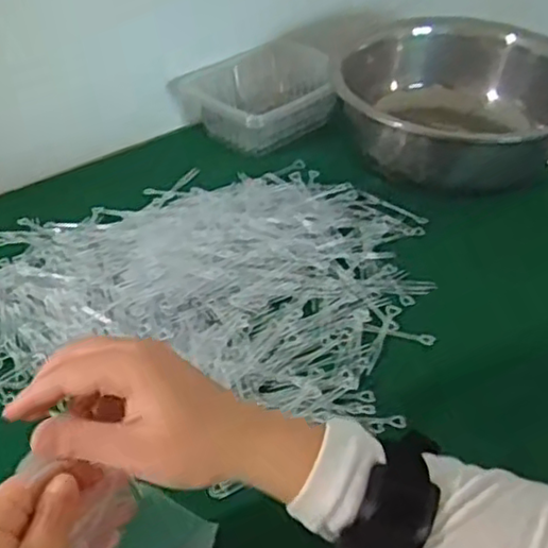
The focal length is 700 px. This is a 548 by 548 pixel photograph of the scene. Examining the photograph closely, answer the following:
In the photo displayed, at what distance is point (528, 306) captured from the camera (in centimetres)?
91.4

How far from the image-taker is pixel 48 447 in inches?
12.82

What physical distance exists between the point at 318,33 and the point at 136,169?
0.271 metres

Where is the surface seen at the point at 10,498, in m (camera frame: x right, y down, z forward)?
(-0.132, 0.111, 0.334)

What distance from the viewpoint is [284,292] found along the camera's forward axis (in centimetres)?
61.1

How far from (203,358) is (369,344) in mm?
136

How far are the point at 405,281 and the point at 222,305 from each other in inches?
6.56

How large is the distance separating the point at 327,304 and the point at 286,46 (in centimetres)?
41.8

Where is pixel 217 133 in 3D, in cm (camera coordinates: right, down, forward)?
(-6.6, -15.6, 81.2)

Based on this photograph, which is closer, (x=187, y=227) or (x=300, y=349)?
(x=300, y=349)

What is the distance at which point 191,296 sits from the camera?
1.926 feet

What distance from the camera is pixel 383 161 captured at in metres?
0.750

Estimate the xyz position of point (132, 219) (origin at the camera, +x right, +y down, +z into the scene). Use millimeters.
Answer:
(-135, -51, 671)

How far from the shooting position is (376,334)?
0.582 m

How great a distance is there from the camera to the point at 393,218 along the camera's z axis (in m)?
0.706

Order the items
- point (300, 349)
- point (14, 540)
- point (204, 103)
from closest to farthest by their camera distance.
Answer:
1. point (14, 540)
2. point (300, 349)
3. point (204, 103)

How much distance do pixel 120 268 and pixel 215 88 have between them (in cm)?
33.8

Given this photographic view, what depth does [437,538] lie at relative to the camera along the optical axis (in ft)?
1.098

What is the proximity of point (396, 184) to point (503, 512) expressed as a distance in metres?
0.492

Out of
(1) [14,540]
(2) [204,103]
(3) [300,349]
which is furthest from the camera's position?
(2) [204,103]

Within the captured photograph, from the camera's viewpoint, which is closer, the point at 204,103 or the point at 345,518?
the point at 345,518

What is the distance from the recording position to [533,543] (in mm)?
331

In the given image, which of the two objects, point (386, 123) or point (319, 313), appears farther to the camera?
point (386, 123)
